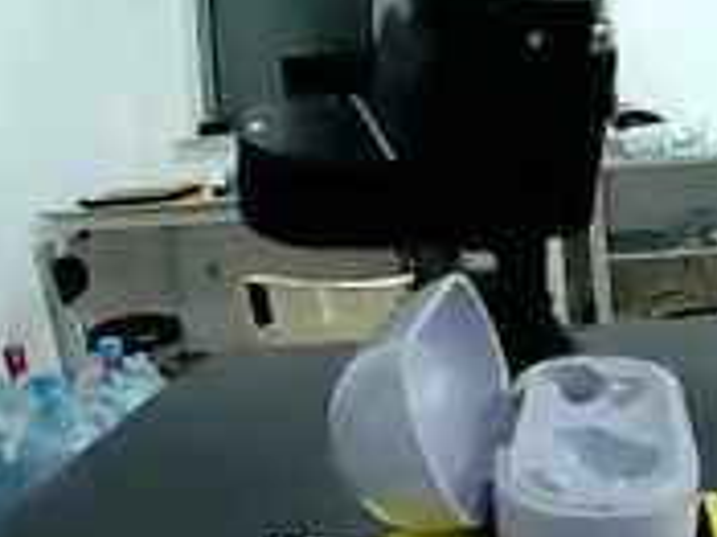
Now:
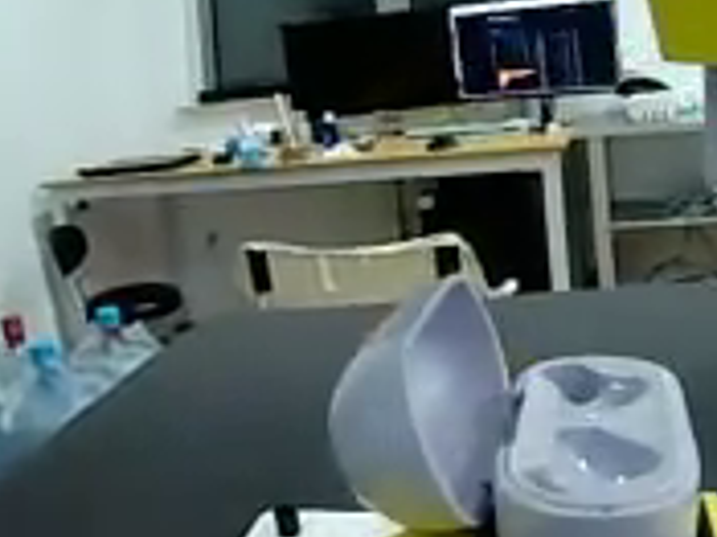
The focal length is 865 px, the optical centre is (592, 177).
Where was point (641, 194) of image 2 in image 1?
[638, 226]
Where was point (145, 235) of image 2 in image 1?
[145, 266]
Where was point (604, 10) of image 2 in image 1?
[601, 42]
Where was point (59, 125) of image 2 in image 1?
[60, 156]
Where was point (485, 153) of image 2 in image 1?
hidden
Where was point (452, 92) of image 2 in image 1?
hidden
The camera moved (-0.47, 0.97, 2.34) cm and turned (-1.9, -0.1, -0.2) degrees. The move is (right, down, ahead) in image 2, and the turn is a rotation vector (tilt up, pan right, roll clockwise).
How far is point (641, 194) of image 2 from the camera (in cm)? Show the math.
Same point in image 1: (638, 226)
Lens distortion: small
Corrected for the turn = (638, 226) rotated by (1.9, 0.1, 0.2) degrees = (639, 197)
Shift in y = 197 − 194 = 3 px, too small to triangulate
Estimated depth ≈ 267.5 cm
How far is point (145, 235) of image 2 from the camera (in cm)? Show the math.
Same point in image 1: (145, 266)
Lens distortion: too large to triangulate
Estimated depth ≈ 280.0 cm
